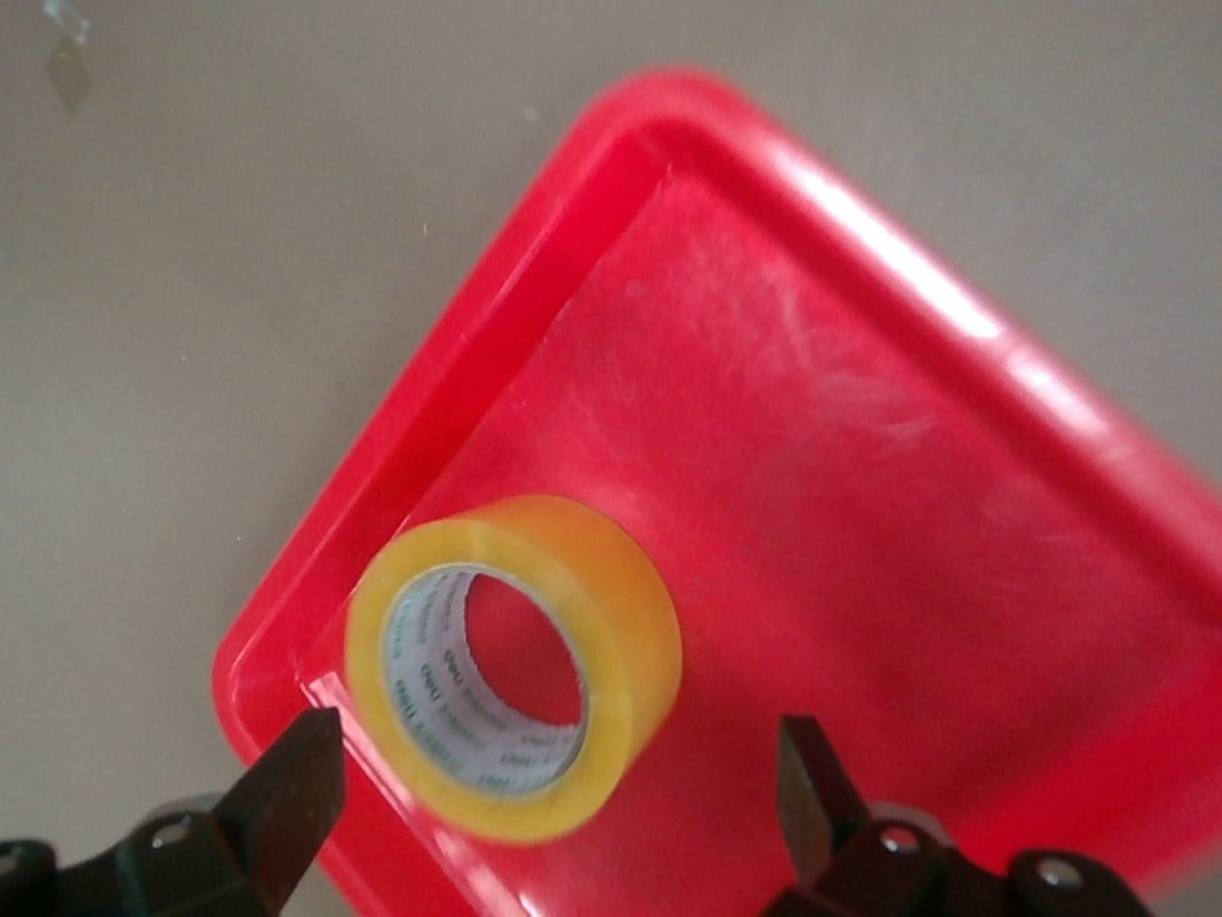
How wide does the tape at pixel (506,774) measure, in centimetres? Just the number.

12

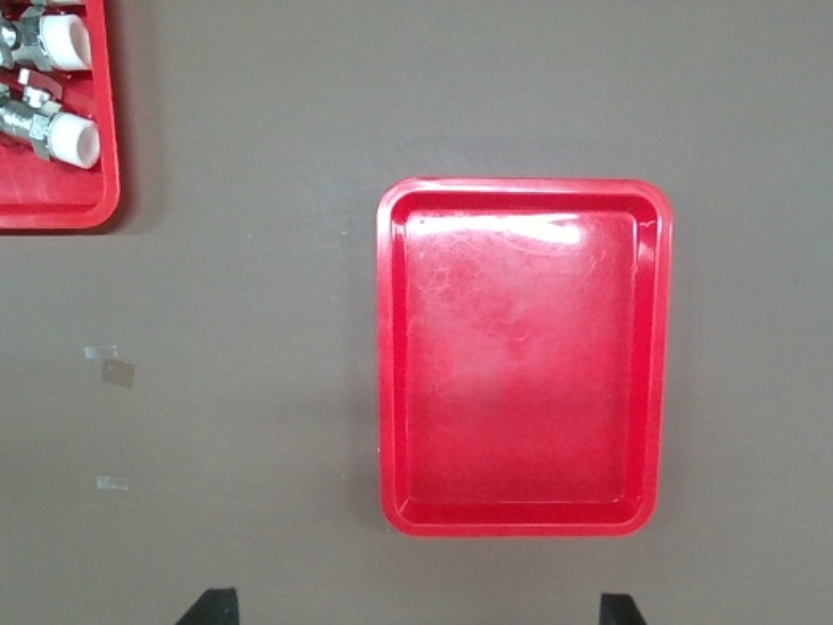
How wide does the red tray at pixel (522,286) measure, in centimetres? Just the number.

26

